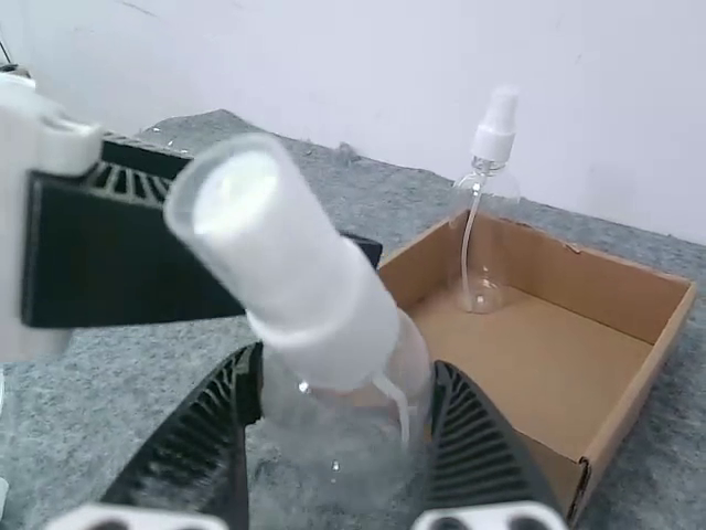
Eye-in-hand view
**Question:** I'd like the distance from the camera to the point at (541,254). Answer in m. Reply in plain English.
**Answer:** I'd say 0.357 m.

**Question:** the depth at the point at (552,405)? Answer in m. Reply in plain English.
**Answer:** That's 0.309 m.

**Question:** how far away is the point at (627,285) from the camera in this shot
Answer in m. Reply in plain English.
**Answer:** Approximately 0.328 m.

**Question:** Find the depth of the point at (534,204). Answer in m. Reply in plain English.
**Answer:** Close to 0.539 m.

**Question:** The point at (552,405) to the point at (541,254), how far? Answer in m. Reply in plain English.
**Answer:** 0.107 m

